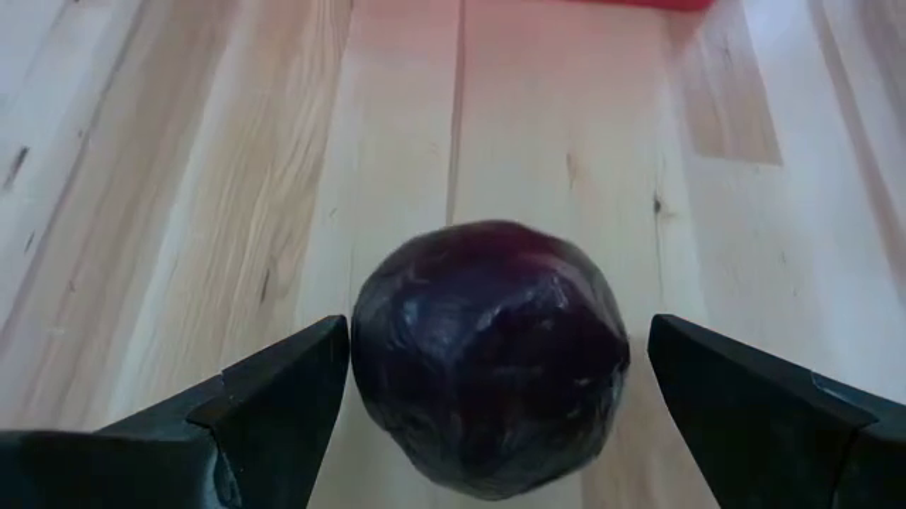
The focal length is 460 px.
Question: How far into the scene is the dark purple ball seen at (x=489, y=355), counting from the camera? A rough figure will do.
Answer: approx. 8 centimetres

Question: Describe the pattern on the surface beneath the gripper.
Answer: It has light wood planks with streaky grain and a few small dark knots.

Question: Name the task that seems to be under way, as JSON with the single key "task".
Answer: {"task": "grasping a dark purple round object on a wooden surface"}

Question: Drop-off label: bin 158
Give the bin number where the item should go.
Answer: Bin 158

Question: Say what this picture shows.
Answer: A dark purple, roundish object sits between two black gripper fingers above a pale wooden surface, with part of something red at the top edge.

